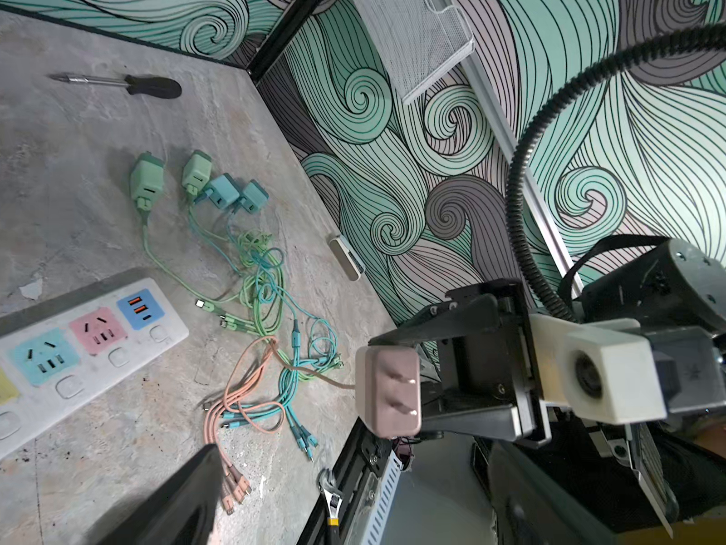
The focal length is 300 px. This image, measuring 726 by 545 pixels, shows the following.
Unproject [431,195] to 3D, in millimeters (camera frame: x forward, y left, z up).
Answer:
(745, -164, 172)

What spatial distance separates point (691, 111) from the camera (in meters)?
0.538

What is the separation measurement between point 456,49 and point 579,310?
20.30 inches

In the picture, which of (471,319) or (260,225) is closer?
(471,319)

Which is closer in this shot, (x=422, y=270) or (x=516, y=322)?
(x=516, y=322)

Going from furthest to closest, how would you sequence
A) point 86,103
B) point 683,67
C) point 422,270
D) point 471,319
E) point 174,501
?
point 422,270 > point 683,67 > point 86,103 > point 471,319 > point 174,501

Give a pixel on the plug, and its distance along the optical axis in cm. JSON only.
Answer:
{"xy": [387, 399], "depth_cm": 15.5}

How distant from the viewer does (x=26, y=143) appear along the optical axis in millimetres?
328

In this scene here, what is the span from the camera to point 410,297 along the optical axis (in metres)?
0.859

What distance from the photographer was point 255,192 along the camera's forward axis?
1.786 feet

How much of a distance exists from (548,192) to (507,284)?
21.96 inches

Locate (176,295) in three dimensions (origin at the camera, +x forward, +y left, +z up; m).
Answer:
(0.390, 0.242, -0.028)

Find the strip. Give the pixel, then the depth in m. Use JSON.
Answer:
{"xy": [46, 372], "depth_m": 0.249}

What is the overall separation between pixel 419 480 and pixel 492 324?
22.81 inches

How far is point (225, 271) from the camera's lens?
1.517 ft

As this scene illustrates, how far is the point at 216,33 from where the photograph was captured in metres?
0.631

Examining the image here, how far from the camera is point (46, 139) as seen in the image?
0.346 metres

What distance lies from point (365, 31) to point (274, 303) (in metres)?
0.581

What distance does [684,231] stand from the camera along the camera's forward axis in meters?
0.594
